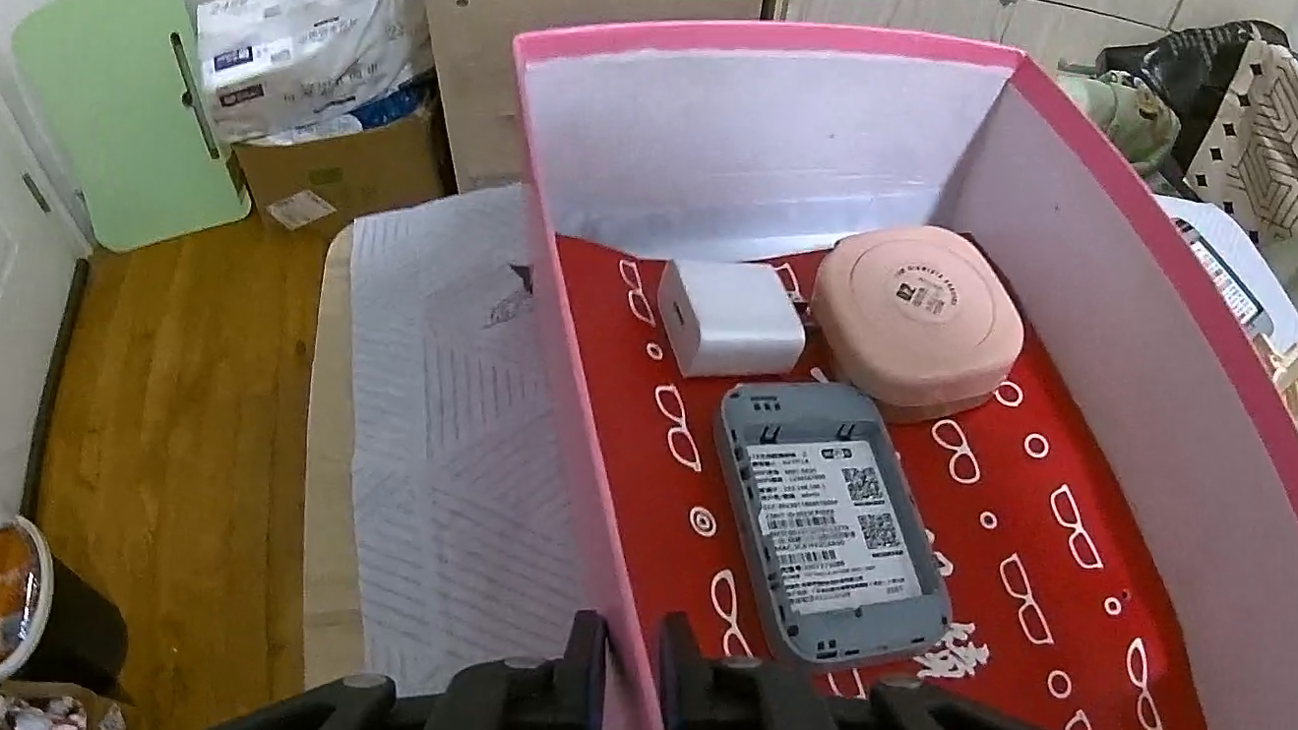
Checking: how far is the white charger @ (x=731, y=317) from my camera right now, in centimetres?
About 25.0 cm.
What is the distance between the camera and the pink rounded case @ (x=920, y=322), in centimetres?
About 25.1 cm.
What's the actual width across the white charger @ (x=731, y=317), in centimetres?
About 4.9 cm, judging by the image.
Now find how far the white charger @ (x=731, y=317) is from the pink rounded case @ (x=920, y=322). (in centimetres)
7.1 cm or so.
